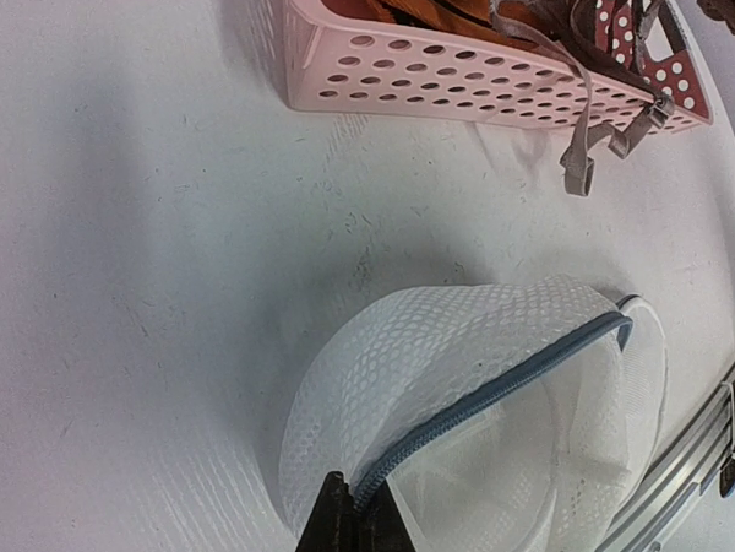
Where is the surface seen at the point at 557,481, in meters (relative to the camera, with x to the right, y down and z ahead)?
(0.090, 0.096, 0.167)

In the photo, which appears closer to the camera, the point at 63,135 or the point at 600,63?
the point at 63,135

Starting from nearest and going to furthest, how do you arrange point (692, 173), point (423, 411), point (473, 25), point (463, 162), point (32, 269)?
1. point (423, 411)
2. point (32, 269)
3. point (473, 25)
4. point (463, 162)
5. point (692, 173)

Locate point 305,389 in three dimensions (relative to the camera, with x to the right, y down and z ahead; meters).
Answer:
(-0.027, 0.050, 0.179)

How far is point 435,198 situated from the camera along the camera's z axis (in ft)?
0.72

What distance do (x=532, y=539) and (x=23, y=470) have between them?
0.799ft

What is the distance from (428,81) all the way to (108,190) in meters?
0.15

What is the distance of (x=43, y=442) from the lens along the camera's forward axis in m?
0.14

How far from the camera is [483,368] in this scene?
0.307 ft

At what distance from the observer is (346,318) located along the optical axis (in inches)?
7.75

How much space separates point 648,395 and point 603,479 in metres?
0.16

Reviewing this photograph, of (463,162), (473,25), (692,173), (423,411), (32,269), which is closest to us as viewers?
(423,411)

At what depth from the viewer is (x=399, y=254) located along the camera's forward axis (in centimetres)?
20.9

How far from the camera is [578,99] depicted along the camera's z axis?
7.60 inches

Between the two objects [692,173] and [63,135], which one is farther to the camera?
[692,173]

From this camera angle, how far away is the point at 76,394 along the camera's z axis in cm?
15.1

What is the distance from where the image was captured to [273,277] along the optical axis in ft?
0.61

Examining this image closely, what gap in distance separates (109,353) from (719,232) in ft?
1.77

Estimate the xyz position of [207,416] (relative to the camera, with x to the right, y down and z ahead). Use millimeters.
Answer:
(-71, 63, 171)

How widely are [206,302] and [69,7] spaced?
7.35 inches

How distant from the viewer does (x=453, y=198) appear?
22.3 centimetres

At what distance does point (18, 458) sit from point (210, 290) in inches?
5.11
